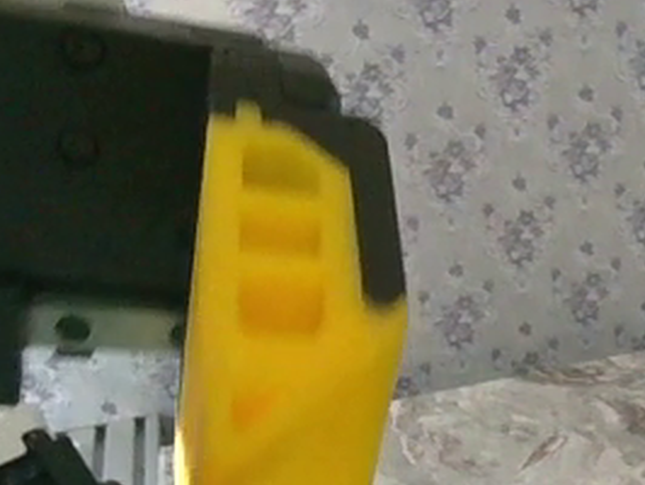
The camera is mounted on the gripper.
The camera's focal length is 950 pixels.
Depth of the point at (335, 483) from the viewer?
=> 11.4 centimeters
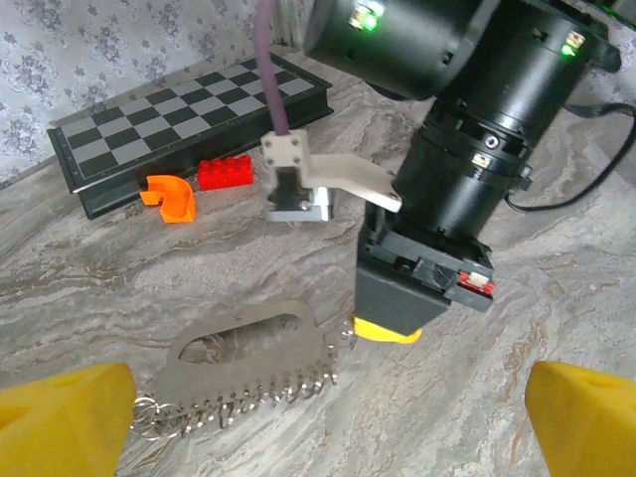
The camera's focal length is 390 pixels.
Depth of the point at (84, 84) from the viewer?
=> 57.9 centimeters
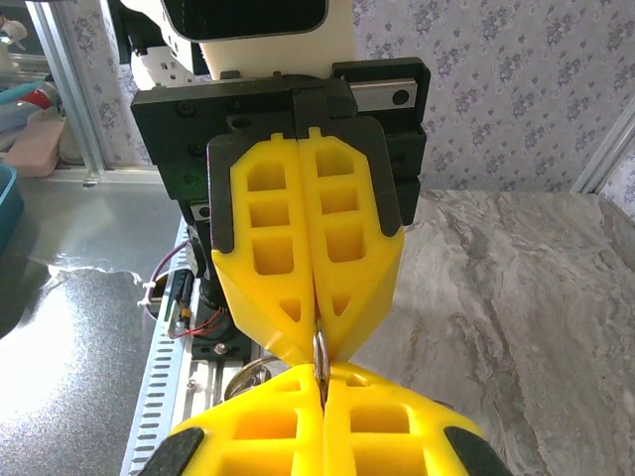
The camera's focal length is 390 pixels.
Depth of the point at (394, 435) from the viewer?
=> 6.2 centimeters
